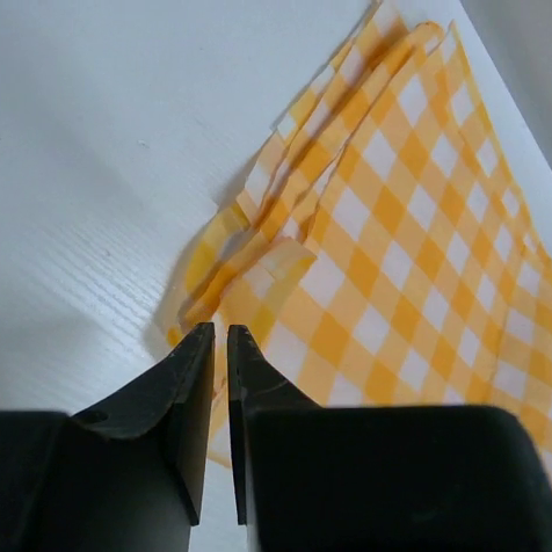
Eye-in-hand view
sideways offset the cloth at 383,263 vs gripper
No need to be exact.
It's 10 centimetres to the right.

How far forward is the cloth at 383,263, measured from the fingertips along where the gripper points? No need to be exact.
11 centimetres forward.

